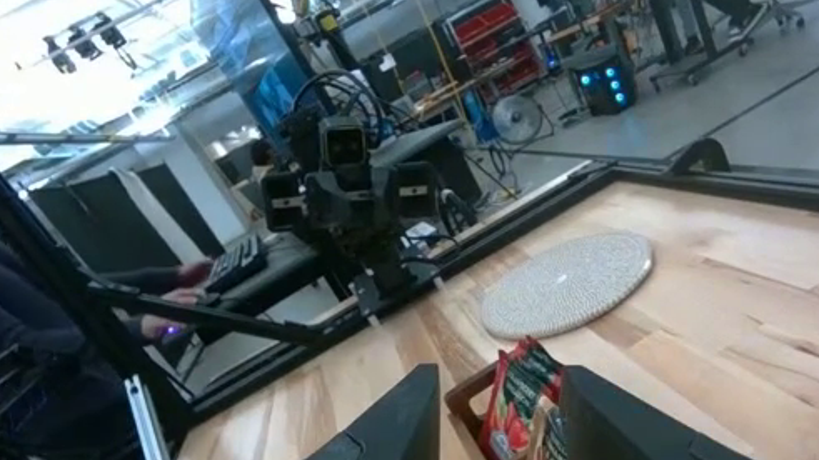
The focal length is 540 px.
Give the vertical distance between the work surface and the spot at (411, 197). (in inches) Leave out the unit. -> 5.8
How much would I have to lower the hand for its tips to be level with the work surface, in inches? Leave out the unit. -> 8.2
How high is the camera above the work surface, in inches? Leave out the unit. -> 10.5
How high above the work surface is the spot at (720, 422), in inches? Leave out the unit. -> 0.0
